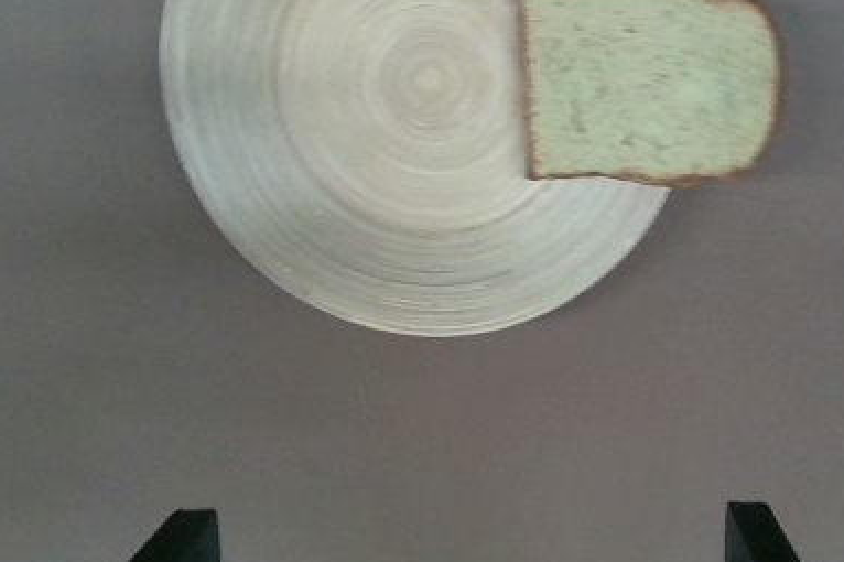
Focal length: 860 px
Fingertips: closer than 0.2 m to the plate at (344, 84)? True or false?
False
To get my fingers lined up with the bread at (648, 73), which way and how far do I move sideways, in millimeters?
Right 74 mm
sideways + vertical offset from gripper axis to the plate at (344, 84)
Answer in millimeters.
Left 103 mm, up 100 mm
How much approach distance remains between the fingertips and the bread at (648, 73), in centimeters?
31.3 cm
